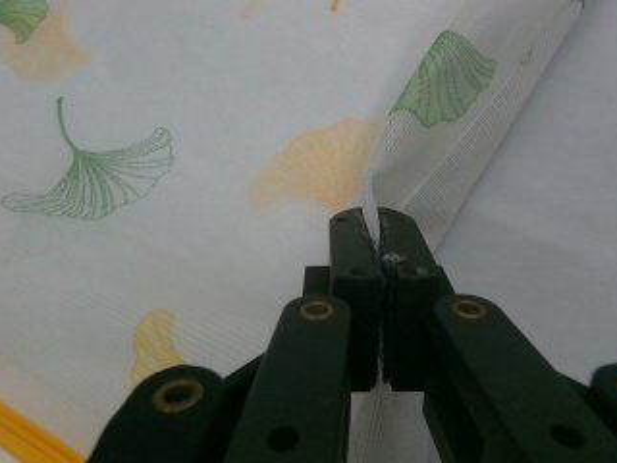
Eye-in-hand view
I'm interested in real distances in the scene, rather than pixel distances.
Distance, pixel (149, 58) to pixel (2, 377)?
My estimate is 14.4 cm.

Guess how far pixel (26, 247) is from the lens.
About 18.4 cm.

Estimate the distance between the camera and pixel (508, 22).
14.9 cm or so.

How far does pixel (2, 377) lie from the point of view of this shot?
Estimated at 16.4 cm.

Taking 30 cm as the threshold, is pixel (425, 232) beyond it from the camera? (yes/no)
no

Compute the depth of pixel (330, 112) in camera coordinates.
I'd estimate 17.7 cm.

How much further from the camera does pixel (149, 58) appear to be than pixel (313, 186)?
3.5 cm more distance.

